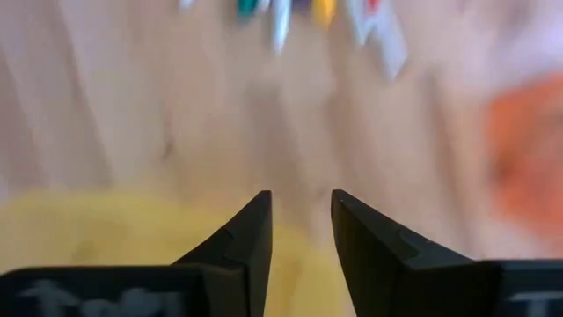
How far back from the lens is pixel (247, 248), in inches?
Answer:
Its depth is about 2.5 in.
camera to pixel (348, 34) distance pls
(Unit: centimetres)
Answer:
About 22.2 cm from the camera.
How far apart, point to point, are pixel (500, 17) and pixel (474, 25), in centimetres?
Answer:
About 2.4 cm apart.
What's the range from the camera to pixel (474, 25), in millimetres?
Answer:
Roughly 233 mm.
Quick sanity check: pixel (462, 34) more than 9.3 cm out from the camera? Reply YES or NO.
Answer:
YES
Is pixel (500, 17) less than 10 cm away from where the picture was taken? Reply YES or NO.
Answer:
NO
